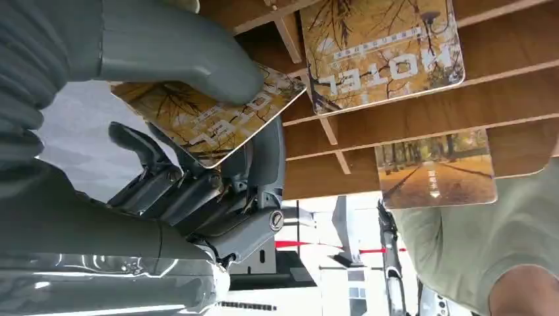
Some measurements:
The distance between the lens and point [415, 50] is 9.3 centimeters.
As for point [428, 71] and point [474, 155], the farther away is point [474, 155].
Along the depth axis, point [464, 164] lies beyond point [329, 49] by 2.6 centimeters.
The z-distance from the camera to point [386, 76] is 9.7 centimeters.
Point [349, 97] appears at a camera distance of 10.3 centimeters.
Point [386, 76] lies at a distance from point [474, 155] of about 6.7 centimeters.
